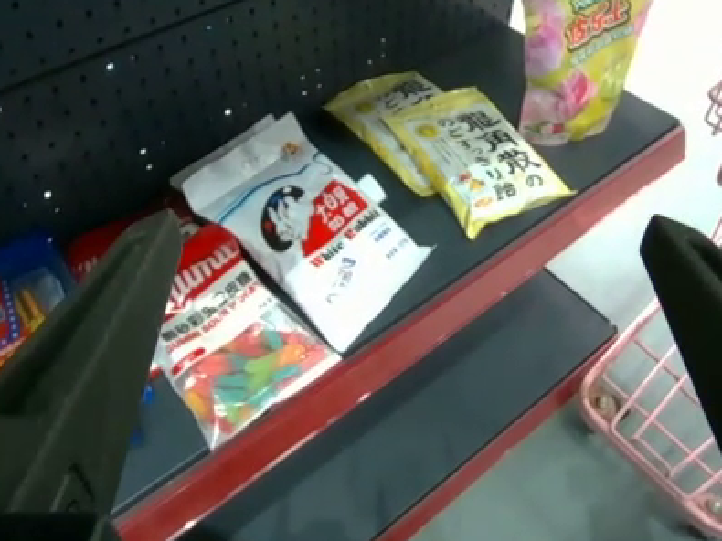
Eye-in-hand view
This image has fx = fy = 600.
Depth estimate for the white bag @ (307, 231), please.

The white bag @ (307, 231) sits about 53.9 centimetres away.

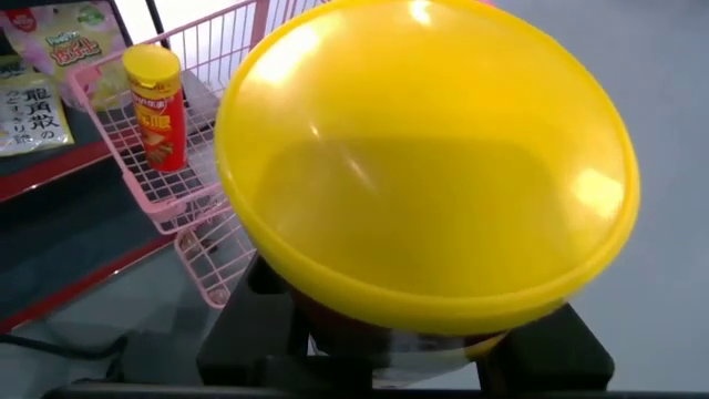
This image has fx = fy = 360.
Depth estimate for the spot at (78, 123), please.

The spot at (78, 123) sits about 74.9 centimetres away.

